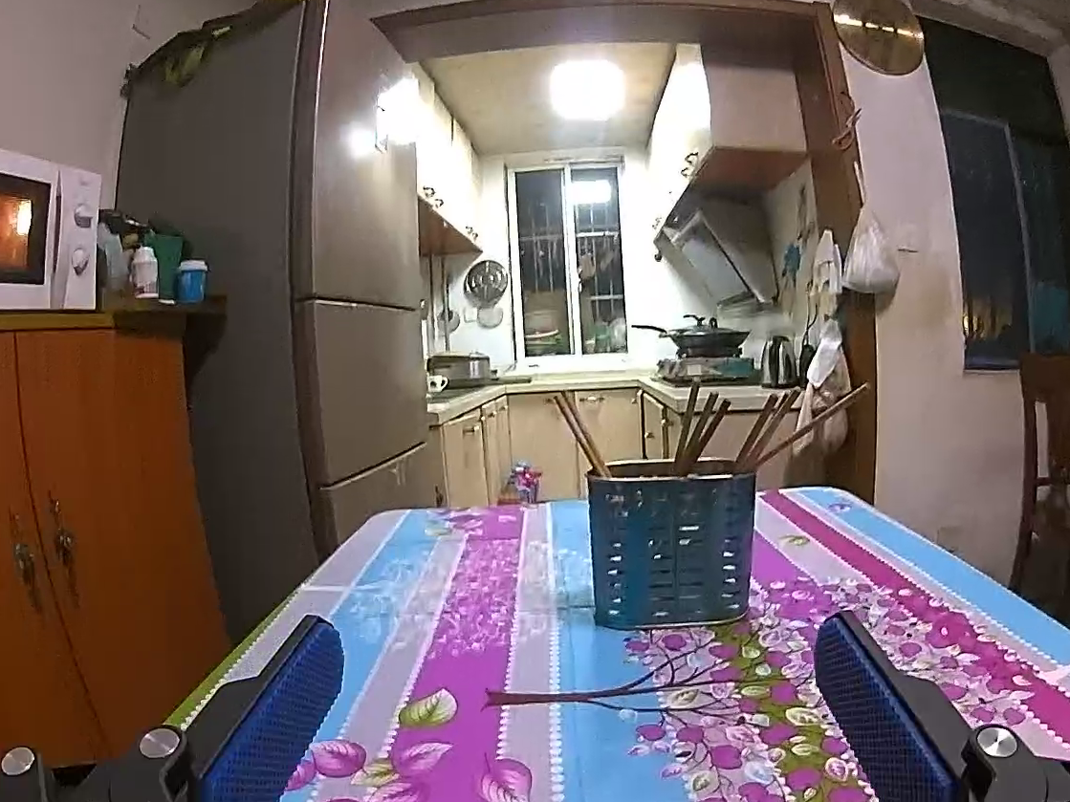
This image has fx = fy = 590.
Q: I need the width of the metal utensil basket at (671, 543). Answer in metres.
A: approximately 0.143 metres
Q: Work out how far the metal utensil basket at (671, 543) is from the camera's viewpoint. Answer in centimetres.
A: approximately 49.8 centimetres
